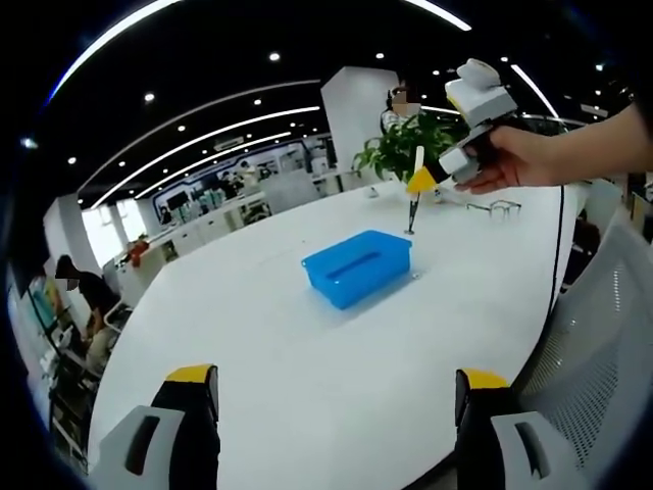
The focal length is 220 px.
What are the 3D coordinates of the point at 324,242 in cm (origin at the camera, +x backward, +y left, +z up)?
(-58.7, 3.7, 5.9)

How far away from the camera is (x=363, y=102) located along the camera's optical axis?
8.153ft

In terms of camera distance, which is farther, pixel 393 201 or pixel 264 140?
pixel 264 140

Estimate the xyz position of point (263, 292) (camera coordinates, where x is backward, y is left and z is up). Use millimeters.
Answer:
(-427, 155, -59)

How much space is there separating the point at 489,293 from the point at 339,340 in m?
0.238

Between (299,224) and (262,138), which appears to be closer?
(299,224)

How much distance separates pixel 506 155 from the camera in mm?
169

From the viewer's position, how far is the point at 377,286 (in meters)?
0.347

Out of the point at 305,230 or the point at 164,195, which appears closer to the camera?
the point at 305,230

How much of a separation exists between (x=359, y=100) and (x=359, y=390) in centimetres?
342.2

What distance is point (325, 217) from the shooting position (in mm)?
810

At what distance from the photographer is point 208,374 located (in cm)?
8.1

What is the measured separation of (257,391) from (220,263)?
544 millimetres

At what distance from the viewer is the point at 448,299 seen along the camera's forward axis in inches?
11.34

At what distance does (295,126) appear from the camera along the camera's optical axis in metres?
4.360

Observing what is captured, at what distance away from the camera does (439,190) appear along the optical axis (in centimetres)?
70.2

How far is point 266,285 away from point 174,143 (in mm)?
4873
